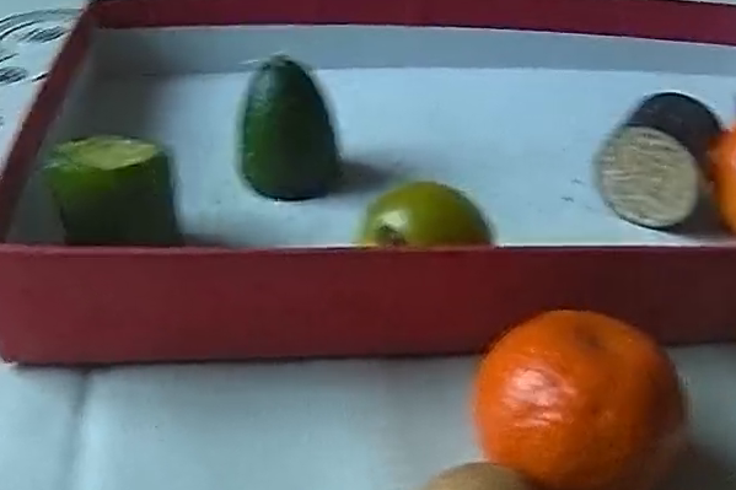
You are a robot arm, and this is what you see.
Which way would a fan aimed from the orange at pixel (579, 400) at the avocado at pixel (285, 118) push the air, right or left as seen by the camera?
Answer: left
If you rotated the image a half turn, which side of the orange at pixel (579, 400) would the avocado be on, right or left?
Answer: right
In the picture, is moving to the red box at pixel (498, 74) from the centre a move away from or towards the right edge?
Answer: towards
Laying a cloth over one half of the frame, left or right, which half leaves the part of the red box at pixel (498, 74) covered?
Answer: right
